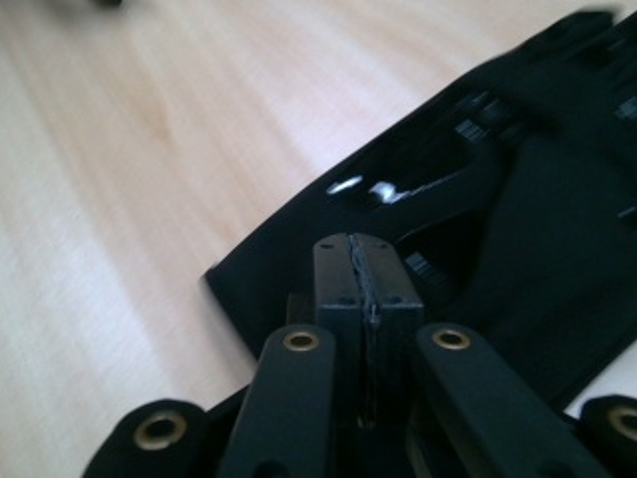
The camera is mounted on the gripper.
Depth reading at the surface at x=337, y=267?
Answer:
around 3.4 in
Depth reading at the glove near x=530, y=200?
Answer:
around 5.1 in
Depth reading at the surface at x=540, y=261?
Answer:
around 4.6 in
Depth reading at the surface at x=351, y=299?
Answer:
around 3.0 in
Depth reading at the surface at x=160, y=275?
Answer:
around 5.6 in
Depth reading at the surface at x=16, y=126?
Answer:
around 6.9 in
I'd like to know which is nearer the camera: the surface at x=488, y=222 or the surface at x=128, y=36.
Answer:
the surface at x=488, y=222
